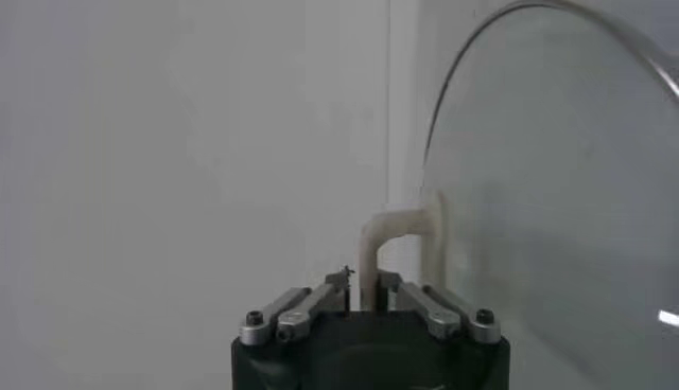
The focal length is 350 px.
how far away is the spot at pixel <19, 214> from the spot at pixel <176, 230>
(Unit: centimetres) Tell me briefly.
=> Approximately 20.1 cm.
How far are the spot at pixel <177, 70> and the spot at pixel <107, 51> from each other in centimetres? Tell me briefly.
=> It's about 8.9 cm.
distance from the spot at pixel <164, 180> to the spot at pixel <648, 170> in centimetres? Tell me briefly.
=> The distance is about 50.5 cm.
